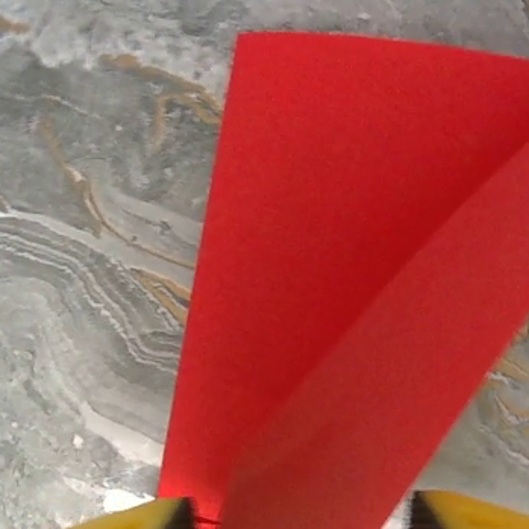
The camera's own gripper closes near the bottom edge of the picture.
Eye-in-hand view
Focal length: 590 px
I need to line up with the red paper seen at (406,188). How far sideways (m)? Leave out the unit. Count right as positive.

+0.020

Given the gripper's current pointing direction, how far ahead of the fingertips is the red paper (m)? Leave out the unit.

0.039

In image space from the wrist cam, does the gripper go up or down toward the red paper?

up

